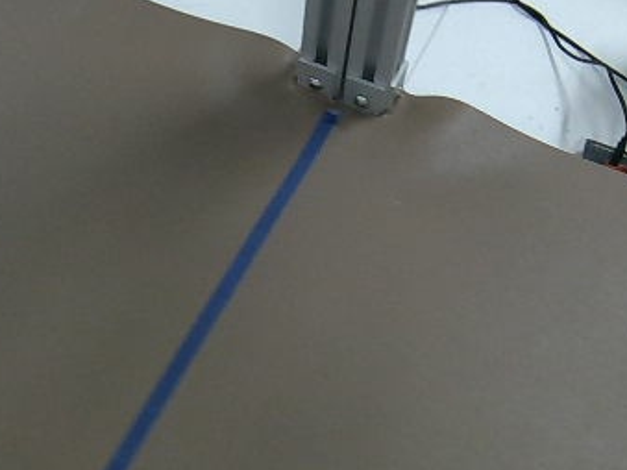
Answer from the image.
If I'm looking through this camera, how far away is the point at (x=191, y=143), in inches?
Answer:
Roughly 20.4 in.
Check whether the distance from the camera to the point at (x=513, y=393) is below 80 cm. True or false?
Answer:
True.
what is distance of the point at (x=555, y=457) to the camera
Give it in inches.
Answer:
Roughly 16.8 in.
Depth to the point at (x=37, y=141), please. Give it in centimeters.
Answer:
Roughly 51.1 cm.
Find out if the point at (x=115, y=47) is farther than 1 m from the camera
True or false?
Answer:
False.
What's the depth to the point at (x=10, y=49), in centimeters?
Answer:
Roughly 55.0 cm.
